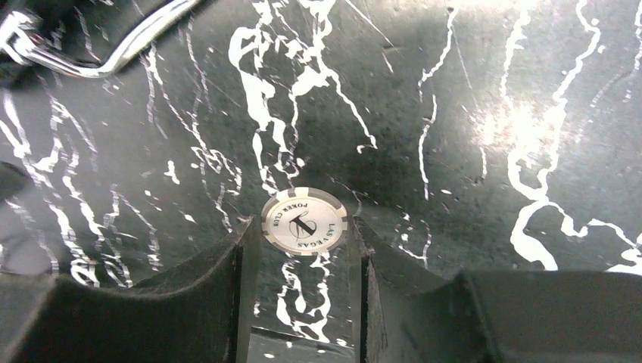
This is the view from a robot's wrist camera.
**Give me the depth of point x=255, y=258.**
Somewhere near 115 mm.

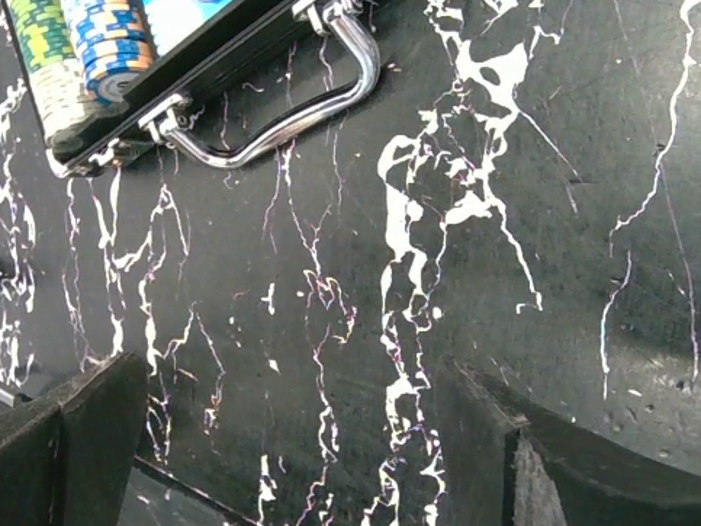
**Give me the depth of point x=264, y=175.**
Somewhere near 307 mm.

